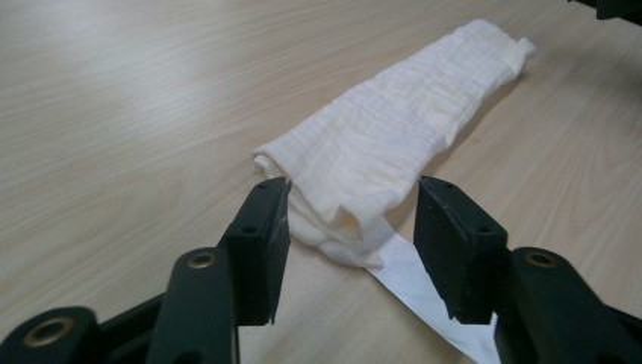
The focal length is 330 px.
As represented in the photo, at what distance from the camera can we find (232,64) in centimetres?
25.7

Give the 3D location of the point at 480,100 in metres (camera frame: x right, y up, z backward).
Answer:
(0.121, 0.062, -0.249)

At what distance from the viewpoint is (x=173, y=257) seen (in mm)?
156

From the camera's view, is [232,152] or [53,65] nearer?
[232,152]

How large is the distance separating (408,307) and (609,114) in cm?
26.8

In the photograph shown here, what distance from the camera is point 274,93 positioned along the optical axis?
24.1 cm

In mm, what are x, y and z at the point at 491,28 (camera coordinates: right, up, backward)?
(160, 145, -308)

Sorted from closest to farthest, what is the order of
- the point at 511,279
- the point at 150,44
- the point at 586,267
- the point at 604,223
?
1. the point at 511,279
2. the point at 586,267
3. the point at 604,223
4. the point at 150,44

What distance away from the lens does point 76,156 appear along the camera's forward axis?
18.4cm

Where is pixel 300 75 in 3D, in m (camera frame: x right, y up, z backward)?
(-0.016, 0.085, -0.259)

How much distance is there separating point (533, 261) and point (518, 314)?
1.1 centimetres

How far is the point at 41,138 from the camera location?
0.619ft

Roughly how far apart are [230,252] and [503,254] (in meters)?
0.059

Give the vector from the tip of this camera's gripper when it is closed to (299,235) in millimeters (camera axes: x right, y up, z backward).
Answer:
(-21, -20, -55)

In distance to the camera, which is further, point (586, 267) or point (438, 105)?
point (438, 105)

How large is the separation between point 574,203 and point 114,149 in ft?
0.939

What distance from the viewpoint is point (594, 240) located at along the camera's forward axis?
194mm

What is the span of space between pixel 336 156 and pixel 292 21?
0.190m

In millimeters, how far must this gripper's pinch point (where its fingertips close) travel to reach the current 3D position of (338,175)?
67

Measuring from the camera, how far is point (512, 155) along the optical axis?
231mm

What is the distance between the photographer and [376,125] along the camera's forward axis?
205 millimetres

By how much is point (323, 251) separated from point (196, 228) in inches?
2.58

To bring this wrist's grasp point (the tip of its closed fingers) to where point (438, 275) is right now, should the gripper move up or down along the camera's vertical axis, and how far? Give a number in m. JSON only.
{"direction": "down", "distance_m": 0.017}

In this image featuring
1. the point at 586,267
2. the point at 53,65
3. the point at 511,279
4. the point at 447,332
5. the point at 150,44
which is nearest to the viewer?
the point at 511,279

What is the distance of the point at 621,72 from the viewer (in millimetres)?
331

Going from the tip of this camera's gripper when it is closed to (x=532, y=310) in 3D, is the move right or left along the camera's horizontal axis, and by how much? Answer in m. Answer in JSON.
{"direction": "right", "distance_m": 0.027}

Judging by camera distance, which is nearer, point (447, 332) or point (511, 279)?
point (511, 279)
